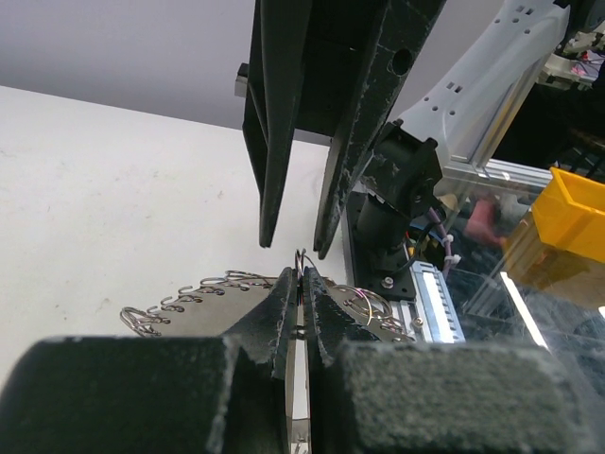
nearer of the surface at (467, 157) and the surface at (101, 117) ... the surface at (101, 117)
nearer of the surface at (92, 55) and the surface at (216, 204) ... the surface at (216, 204)
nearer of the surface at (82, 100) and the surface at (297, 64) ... the surface at (297, 64)
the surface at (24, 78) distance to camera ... 66.4 centimetres
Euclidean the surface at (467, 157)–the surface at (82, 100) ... 74.9 centimetres
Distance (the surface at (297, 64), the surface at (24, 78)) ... 76.0 centimetres
